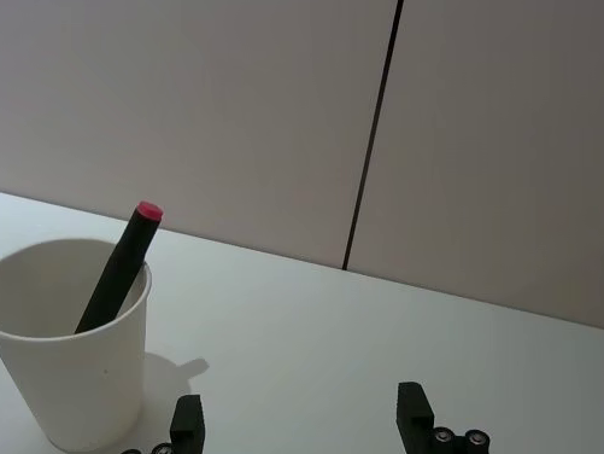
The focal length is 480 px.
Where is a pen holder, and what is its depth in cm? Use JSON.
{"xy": [78, 380], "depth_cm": 26.5}
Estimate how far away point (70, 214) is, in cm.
51.9
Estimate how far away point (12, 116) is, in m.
0.480
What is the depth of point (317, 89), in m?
0.396
